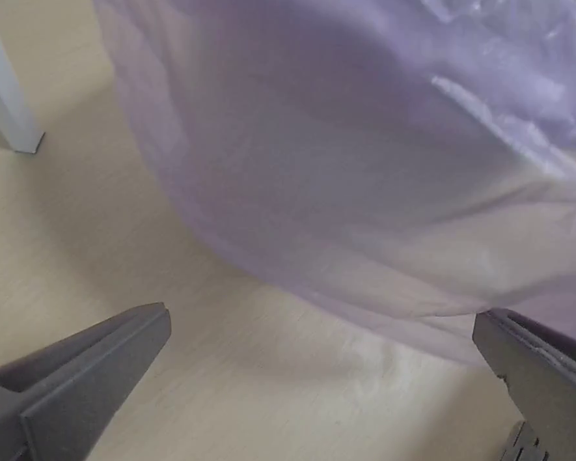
Let me check the distance from point (103, 262) to point (196, 369). Measure in inches. Digits only. Answer: 4.2
Let me check the distance from point (64, 50) to point (113, 198). Measure in inches. Digits only. Answer: 8.3
Let me check the distance from point (163, 241) to point (13, 232). Measure in inches. Digits only. Answer: 5.0
